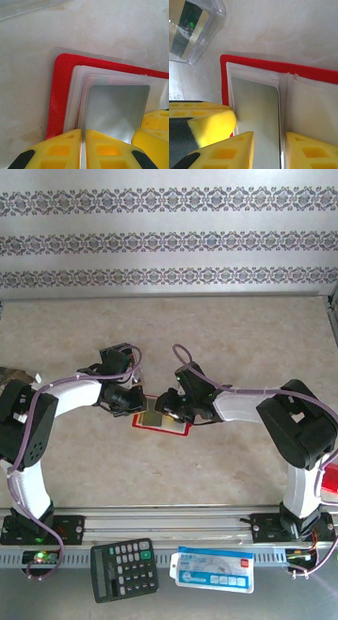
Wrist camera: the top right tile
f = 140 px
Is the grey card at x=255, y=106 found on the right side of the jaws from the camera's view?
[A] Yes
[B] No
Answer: B
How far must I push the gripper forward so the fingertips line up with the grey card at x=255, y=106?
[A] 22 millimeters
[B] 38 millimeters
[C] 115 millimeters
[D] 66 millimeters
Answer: A
